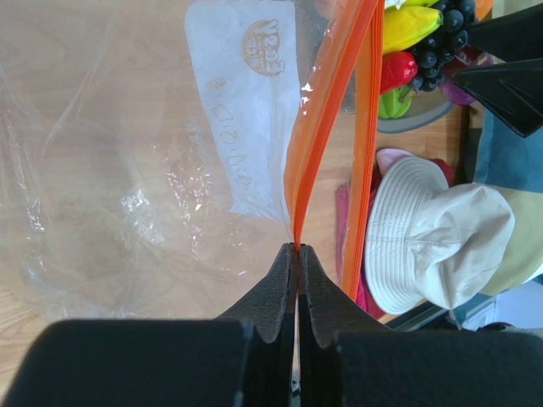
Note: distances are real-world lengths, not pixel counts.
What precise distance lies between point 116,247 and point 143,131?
10.5 cm

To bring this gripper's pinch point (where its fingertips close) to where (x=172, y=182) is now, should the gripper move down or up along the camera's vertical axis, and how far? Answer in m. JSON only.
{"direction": "up", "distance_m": 0.040}

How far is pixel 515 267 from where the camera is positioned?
1.989ft

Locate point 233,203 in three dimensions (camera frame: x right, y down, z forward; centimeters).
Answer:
(-4.0, 0.0, 39.7)

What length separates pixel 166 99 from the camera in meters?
0.339

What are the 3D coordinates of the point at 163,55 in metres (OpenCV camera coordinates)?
(-0.094, -0.130, 0.332)

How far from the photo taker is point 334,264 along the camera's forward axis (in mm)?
512

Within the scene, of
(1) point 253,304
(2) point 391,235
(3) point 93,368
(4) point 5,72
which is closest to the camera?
(3) point 93,368

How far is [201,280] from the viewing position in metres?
0.390

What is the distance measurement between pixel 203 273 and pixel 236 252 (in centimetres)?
4.2

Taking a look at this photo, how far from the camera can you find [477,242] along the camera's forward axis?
19.48 inches

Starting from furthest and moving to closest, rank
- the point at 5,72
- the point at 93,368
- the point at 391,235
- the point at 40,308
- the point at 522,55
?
the point at 391,235, the point at 522,55, the point at 40,308, the point at 5,72, the point at 93,368

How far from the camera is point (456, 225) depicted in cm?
49.4

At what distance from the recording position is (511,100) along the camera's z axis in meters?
0.292

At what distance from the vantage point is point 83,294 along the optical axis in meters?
0.324

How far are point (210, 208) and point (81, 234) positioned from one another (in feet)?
0.388

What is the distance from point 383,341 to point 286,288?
6.8cm

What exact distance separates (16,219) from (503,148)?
661mm

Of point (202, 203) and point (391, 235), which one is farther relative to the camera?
point (391, 235)

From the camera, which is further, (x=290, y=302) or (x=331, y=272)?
(x=331, y=272)

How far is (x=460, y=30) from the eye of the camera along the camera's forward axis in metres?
0.330

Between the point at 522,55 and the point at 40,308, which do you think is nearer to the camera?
the point at 40,308

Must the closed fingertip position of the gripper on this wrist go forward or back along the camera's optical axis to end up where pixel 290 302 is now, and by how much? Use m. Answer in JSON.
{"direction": "back", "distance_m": 0.058}

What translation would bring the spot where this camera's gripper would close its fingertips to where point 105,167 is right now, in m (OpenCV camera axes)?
(-0.150, -0.050, 0.170)

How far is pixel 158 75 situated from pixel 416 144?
42.4cm

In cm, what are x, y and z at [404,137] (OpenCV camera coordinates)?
(21.0, -10.4, 56.6)

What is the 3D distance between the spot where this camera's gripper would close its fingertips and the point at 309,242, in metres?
0.332
